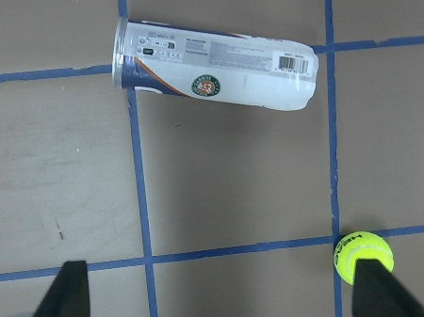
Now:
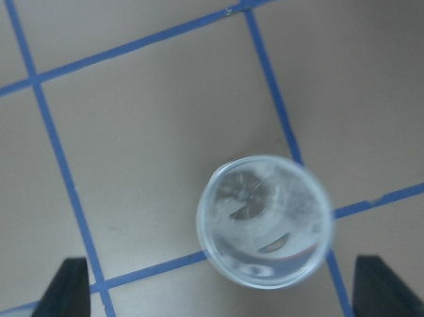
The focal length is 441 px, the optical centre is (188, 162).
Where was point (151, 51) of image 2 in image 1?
out of view
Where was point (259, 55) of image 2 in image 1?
out of view
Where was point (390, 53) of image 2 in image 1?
out of view
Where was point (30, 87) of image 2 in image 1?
out of view
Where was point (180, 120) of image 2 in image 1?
out of view
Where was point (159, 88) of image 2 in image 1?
out of view
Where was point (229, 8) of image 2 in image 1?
out of view
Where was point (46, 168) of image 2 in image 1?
out of view
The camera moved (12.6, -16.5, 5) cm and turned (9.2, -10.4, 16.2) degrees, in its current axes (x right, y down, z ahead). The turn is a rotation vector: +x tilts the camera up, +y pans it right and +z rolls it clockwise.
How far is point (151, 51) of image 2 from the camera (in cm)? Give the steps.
Same point in image 1: out of view, so can't triangulate
Depth ≈ 47.2 cm
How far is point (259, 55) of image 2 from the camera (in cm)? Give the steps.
Same point in image 1: out of view, so can't triangulate
Depth ≈ 46.1 cm
